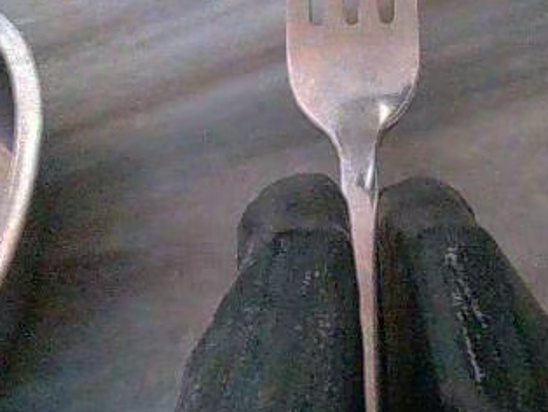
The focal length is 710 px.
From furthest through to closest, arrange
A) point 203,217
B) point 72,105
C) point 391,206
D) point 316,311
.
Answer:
1. point 72,105
2. point 203,217
3. point 391,206
4. point 316,311

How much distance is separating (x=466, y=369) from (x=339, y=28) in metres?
0.086

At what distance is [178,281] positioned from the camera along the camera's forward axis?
0.122m

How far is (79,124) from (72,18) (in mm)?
42

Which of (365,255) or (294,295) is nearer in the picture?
(294,295)

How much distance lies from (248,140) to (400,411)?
69 mm

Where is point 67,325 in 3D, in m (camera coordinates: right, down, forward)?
(-0.036, 0.021, 0.126)

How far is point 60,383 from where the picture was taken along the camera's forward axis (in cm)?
11.9

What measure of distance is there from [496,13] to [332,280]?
0.083 metres

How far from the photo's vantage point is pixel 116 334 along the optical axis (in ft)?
0.396

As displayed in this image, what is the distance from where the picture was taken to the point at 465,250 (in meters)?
0.078

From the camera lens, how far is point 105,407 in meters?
0.112

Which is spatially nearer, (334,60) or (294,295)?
(294,295)

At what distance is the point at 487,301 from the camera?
0.068 meters

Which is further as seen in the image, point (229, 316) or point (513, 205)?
point (513, 205)

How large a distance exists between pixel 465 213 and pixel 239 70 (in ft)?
0.205

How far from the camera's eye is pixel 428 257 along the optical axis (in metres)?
0.076

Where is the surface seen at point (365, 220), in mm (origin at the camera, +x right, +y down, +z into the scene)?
(16, 2, 122)

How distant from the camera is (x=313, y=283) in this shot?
6.8cm

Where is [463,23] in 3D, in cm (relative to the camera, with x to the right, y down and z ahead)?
(3.5, -3.4, 13.1)

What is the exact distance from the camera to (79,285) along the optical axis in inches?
5.12

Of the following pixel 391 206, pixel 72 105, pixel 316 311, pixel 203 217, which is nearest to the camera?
pixel 316 311
